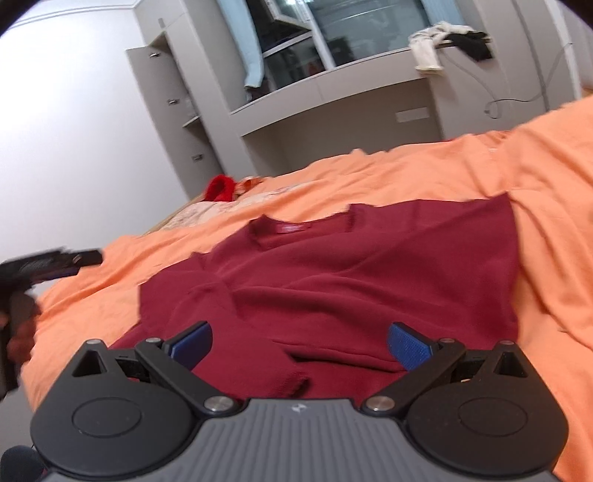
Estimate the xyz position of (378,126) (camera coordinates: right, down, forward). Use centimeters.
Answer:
(64.1, -104.1, 200.3)

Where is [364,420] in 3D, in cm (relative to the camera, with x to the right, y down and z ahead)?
(1.4, 3.7, 5.2)

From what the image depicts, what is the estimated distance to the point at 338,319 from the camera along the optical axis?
0.727 ft

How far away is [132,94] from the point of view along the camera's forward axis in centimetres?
161.6

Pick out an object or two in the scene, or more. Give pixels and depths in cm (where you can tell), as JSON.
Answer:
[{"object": "orange bedspread", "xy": [549, 193]}, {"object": "dark red sweater", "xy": [352, 274], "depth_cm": 26.6}]

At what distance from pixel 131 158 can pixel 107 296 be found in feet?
5.379

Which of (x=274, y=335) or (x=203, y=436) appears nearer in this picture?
(x=203, y=436)

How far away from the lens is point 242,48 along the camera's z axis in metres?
1.818

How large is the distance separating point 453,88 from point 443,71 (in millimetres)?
114

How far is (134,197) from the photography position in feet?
5.733

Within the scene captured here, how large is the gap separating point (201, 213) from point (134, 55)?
188.0 cm

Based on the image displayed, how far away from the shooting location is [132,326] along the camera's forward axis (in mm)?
357

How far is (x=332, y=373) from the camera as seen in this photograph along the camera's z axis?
18.8 centimetres

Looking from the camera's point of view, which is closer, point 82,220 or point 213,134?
point 82,220

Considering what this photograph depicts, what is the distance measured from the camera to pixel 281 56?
6.897ft

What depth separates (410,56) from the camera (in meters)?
1.191

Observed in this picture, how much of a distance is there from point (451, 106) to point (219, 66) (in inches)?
67.51

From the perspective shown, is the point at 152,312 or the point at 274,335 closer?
the point at 274,335
